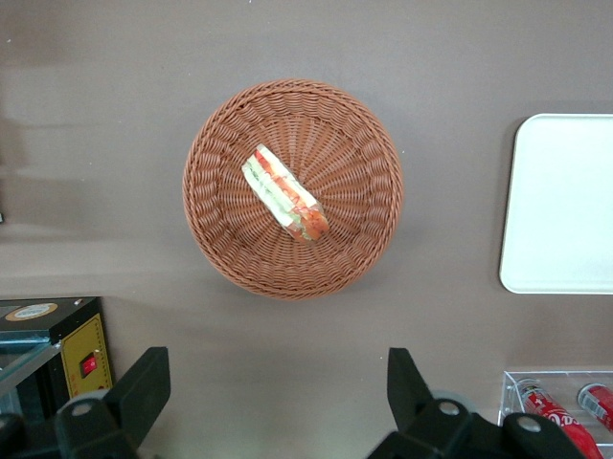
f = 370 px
How far should you strafe to line up with the reddish-brown wicker basket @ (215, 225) in millimetres? Tell me briefly.
Approximately 120 mm left.
Report the distance the reddish-brown wicker basket lies ahead of the fingertips along the gripper's heading. Give it in millimetres. Tell me briefly.
Roughly 374 mm.
Can you confirm the jaws are lined up with the sandwich to within 20 mm?
nope
vertical distance from gripper axis to the reddish-brown wicker basket (tool frame) in millimetres? Tell me briefly.
Offset is 4 mm up.
